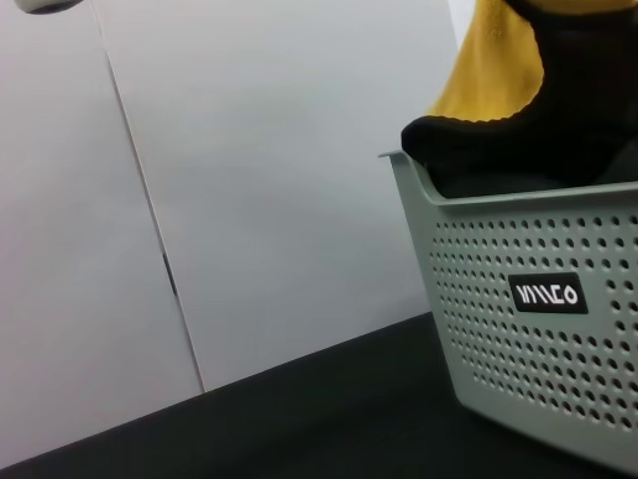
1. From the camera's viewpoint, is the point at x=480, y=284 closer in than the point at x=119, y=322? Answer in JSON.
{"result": true}
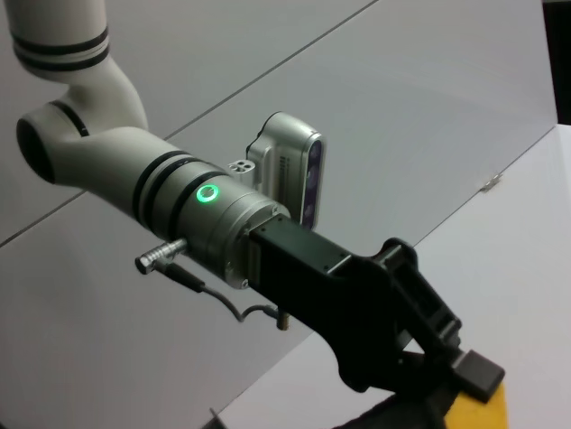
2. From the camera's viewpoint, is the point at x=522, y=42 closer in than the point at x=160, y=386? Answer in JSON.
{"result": false}
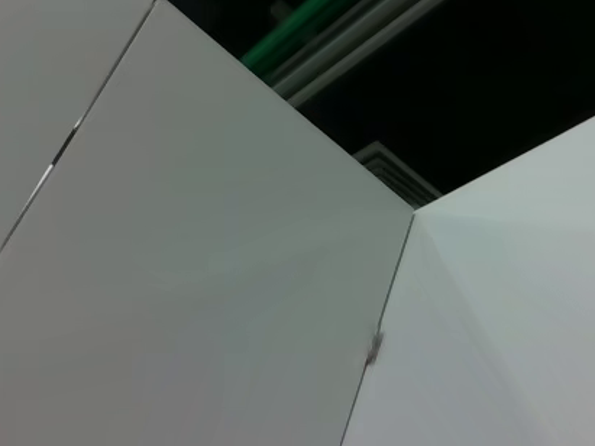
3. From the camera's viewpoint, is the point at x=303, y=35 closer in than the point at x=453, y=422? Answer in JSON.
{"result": false}
